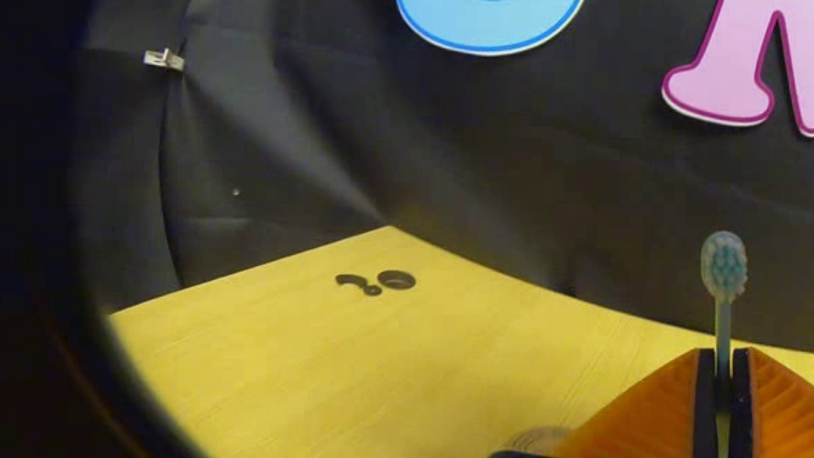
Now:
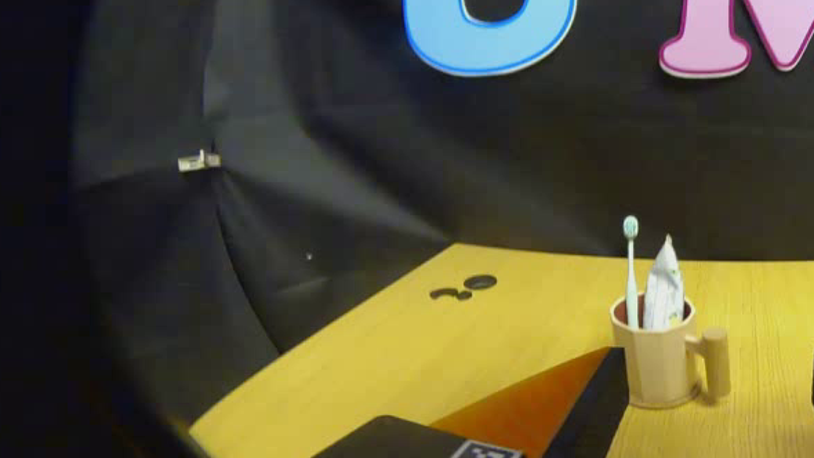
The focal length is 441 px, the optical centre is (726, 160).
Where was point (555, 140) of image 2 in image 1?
[518, 148]
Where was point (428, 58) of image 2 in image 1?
[408, 16]
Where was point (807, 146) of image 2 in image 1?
[804, 225]
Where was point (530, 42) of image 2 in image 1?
[521, 26]
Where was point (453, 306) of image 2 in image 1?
[357, 299]
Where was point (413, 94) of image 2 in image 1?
[387, 53]
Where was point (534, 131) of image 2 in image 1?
[498, 132]
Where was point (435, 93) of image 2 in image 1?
[409, 58]
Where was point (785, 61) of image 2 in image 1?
[811, 125]
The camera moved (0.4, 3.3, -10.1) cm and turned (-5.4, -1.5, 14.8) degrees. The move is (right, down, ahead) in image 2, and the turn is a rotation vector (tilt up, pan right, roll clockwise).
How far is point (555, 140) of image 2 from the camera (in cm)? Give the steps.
In image 1: (518, 148)
Lens distortion: too large to triangulate
Estimated depth ~ 60.0 cm
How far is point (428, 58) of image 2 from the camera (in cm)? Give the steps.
In image 1: (408, 16)
Lens distortion: too large to triangulate
Estimated depth ~ 52.3 cm
